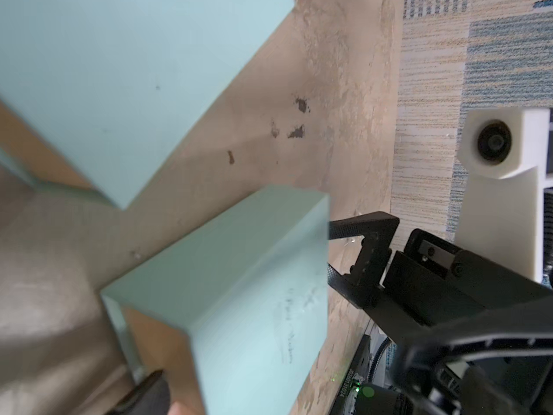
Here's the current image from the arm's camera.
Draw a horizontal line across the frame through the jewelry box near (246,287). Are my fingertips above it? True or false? False.
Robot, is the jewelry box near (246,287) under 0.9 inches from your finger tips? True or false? False.
